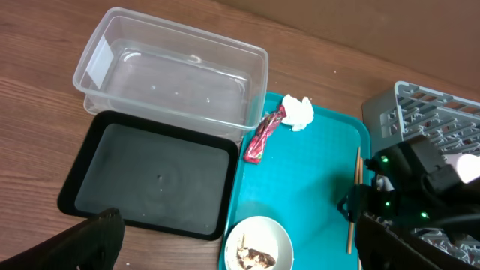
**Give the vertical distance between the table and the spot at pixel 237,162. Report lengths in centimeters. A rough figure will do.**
2 cm

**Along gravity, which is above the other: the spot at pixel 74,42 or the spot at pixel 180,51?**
the spot at pixel 180,51

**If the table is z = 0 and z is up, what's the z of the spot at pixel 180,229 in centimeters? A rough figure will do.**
0 cm

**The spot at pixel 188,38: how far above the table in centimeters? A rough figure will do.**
8 cm

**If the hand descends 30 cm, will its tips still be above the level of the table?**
yes

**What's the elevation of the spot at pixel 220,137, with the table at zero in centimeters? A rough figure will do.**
4 cm

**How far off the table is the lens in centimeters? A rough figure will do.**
48 cm

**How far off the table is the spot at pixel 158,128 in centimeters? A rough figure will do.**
2 cm

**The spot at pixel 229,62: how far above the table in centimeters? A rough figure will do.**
4 cm

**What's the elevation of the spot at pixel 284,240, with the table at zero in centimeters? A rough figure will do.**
4 cm

